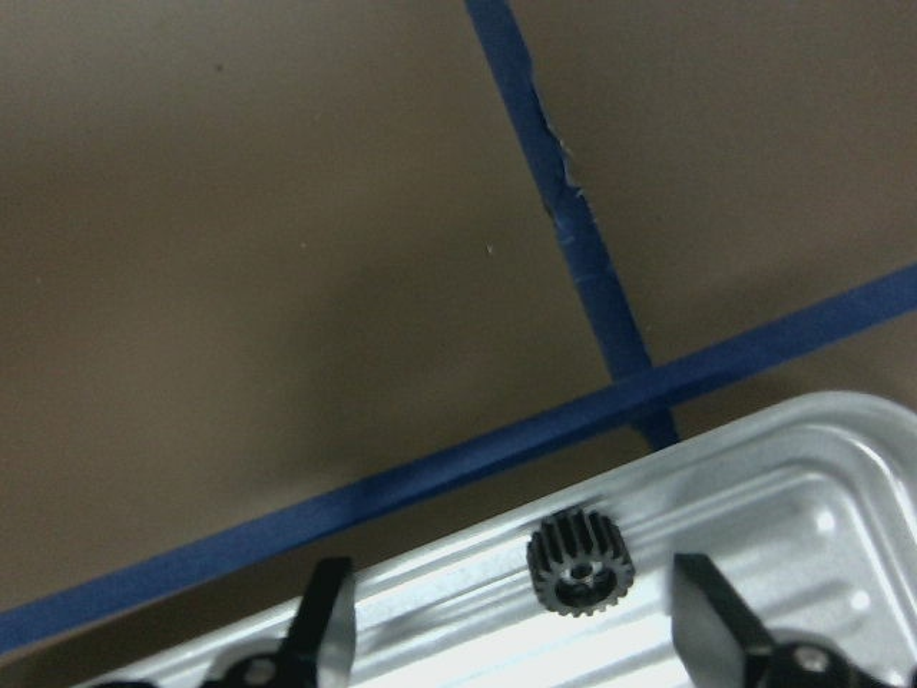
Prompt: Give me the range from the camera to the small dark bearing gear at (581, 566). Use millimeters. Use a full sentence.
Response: The small dark bearing gear at (581, 566) lies at roughly 147 mm from the camera.

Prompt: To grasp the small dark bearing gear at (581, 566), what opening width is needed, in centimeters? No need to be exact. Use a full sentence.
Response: A grasp on the small dark bearing gear at (581, 566) requires a jaw opening of about 2 cm.

